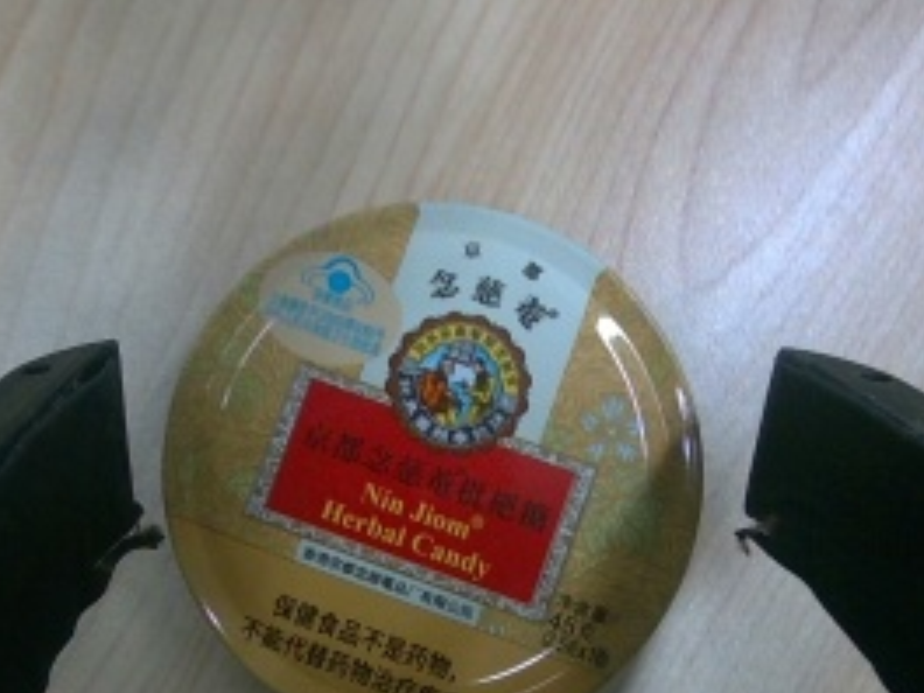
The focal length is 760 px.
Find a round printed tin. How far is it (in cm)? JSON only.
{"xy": [435, 439], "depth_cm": 9.8}
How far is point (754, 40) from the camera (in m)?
0.12
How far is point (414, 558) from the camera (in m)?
0.10
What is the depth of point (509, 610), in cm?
9.6
